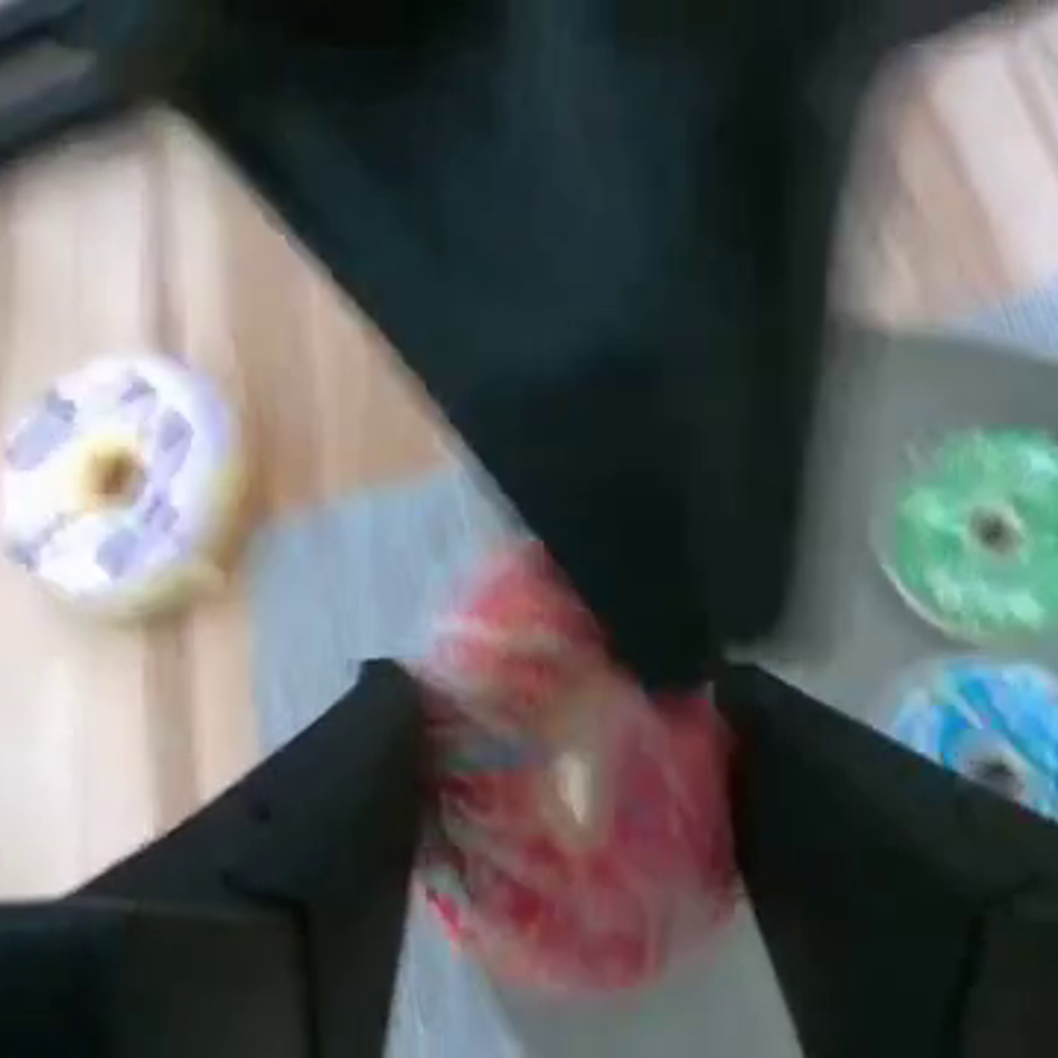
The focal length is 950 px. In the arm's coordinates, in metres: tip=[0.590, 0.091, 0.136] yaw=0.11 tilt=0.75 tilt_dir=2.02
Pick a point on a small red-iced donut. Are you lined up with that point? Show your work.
Small red-iced donut: at (559, 792)
Going straight down, the gripper lands at: (568, 696)
Offset right in the picture ~ 0.002 m
Offset up in the picture ~ -0.011 m
Picture right, in the arm's axes = (cos(yaw), sin(yaw)) = (cos(0.11), sin(0.11)) = (0.994, 0.110)
Picture up, in the arm's axes = (-sin(yaw), cos(yaw)) = (-0.110, 0.994)
Move = offset right * picture right + offset up * picture up = 0.002 * (0.994, 0.110) + (-0.011) * (-0.110, 0.994) = (0.003, -0.011) m
Target = tip + move = (0.590, 0.091) + (0.003, -0.011) = (0.593, 0.080) m
Length of the move = sqrt(0.003**2 + (-0.011)**2) = 0.011 m
Lined up (within 0.02 m)? 0.011 < 0.02, so yes
